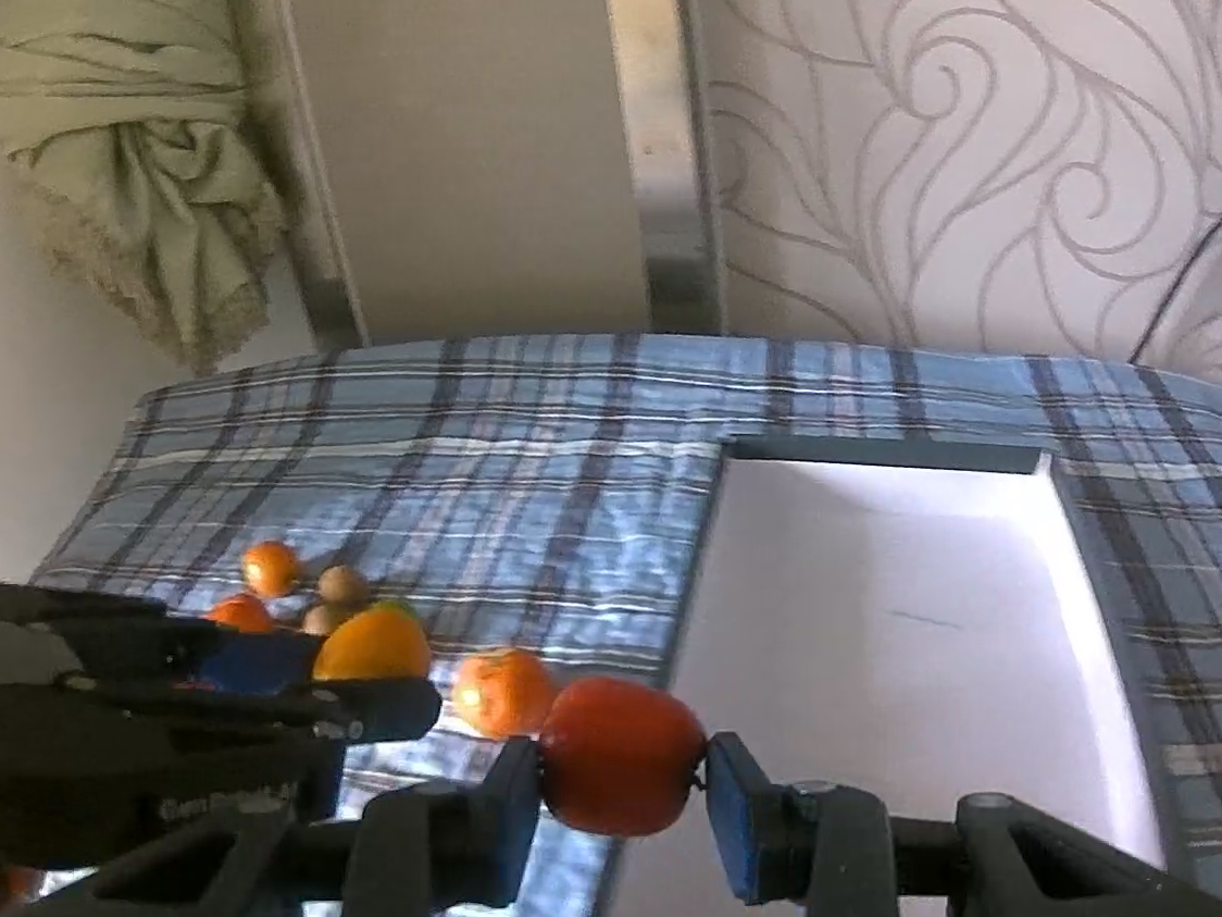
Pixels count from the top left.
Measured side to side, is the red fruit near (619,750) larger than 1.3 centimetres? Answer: yes
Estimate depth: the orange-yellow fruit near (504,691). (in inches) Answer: 12.2 inches
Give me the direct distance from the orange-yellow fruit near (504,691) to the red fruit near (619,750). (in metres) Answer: 0.182 metres
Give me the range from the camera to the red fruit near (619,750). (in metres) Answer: 0.136 metres
